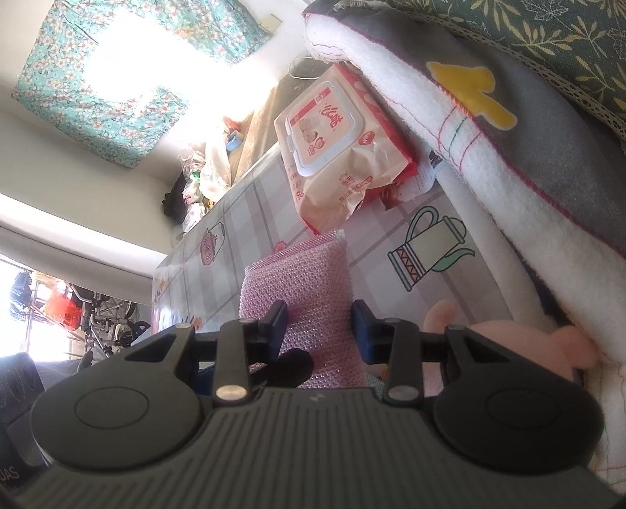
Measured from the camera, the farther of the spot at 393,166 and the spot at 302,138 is the spot at 302,138.
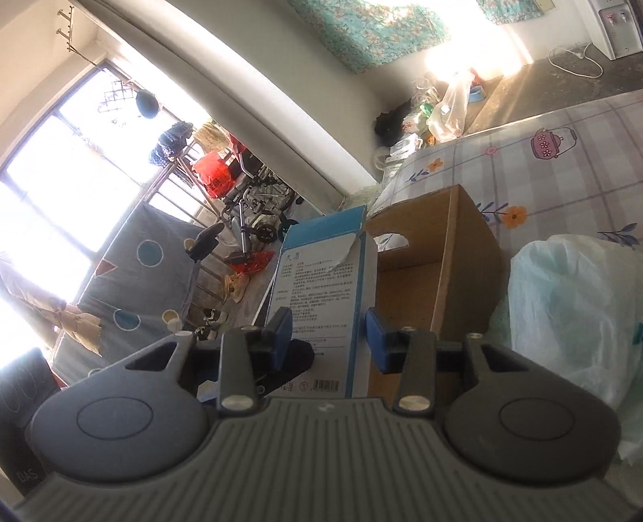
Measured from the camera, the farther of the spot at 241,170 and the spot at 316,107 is the spot at 241,170.
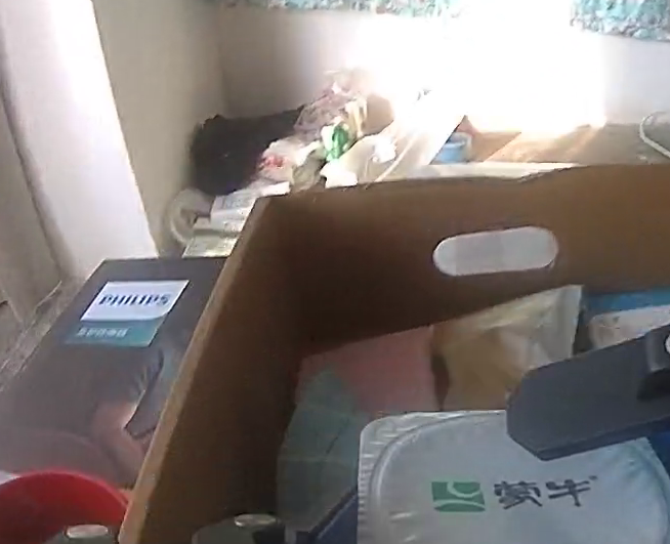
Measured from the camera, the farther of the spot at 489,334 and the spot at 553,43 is the spot at 553,43.
